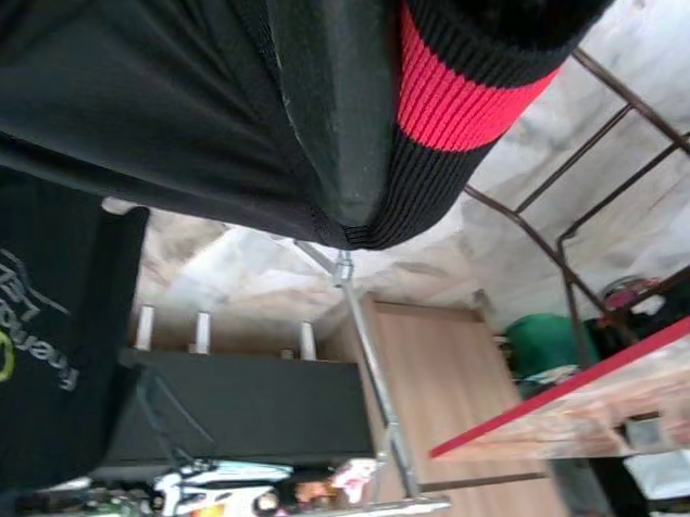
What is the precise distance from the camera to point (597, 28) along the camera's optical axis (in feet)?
3.13

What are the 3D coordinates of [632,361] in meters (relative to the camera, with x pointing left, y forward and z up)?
(-0.425, 0.631, -0.152)

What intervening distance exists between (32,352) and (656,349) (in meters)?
0.89

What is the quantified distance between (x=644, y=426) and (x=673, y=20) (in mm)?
884

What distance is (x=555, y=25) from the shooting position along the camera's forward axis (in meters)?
0.10

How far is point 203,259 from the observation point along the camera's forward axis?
128.0cm

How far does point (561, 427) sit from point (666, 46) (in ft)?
2.99

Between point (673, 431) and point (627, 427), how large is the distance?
0.636 feet

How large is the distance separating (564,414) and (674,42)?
899mm

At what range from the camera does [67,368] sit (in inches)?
26.29

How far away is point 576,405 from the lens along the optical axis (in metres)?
0.76

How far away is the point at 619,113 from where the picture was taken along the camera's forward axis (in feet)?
3.20

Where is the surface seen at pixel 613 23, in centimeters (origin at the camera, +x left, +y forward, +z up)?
(-59.0, 95.4, 51.7)

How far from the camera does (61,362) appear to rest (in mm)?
657

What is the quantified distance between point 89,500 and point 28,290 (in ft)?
2.79

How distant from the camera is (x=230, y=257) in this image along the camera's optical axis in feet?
4.25

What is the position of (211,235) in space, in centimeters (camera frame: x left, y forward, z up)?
(37.1, 120.9, 6.4)

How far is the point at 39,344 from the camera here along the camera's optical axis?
2.051ft
